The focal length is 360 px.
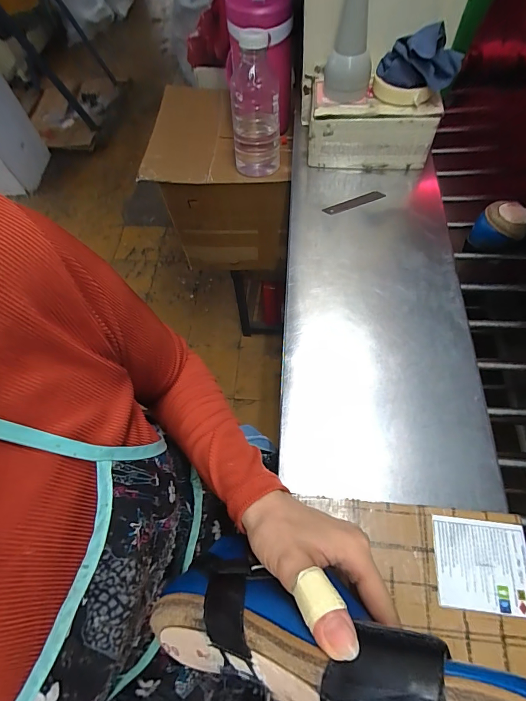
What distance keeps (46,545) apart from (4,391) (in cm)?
7.9

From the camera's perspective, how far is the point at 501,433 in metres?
0.71

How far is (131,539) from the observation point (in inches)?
8.10

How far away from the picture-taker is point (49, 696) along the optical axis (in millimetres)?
178

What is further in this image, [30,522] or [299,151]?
[299,151]

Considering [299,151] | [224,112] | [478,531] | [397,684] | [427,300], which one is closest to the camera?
[397,684]

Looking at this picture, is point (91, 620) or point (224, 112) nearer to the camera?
point (91, 620)

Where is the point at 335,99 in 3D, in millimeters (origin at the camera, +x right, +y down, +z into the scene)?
(112, -388, 555)

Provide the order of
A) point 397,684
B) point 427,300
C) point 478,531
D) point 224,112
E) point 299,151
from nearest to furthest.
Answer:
point 397,684, point 478,531, point 427,300, point 299,151, point 224,112

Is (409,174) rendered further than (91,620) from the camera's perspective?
Yes

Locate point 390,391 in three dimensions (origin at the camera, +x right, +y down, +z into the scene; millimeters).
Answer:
(152, 49, 429)

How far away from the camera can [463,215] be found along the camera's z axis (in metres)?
0.65

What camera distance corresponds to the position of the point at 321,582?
19.4 centimetres

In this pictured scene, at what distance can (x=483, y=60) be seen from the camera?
2.378 feet

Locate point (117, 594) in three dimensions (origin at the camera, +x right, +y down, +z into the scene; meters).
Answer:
(-0.082, 0.136, 0.201)

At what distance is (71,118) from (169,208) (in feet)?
5.77

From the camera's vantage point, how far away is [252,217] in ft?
2.73

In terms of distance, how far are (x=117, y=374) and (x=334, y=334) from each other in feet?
1.01

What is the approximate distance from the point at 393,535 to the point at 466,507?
0.08 meters

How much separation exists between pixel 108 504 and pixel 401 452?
1.017 feet

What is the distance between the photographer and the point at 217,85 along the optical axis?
36.52 inches

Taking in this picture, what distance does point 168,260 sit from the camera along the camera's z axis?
1646 mm

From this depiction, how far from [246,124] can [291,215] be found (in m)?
0.26
